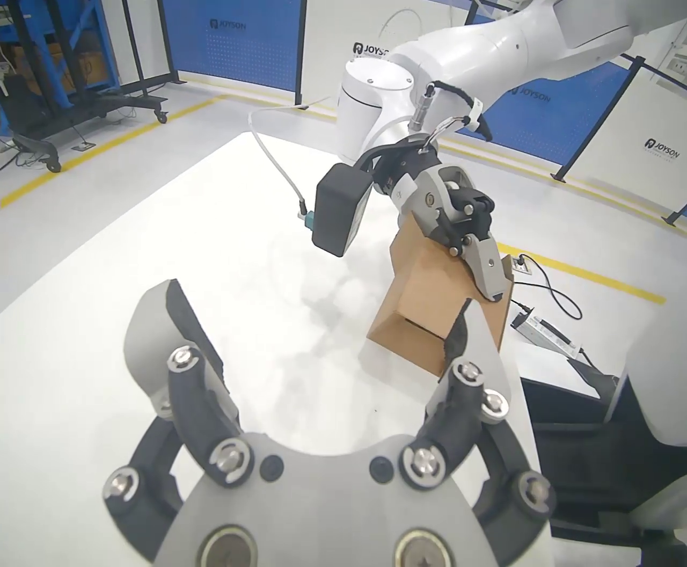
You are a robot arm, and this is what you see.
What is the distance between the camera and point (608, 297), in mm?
About 1402 millimetres
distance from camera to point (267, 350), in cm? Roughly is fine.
About 28 centimetres
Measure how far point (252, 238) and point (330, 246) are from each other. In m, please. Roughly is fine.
About 0.22 metres
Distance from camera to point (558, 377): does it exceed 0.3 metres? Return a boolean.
True
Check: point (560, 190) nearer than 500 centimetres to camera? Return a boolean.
True
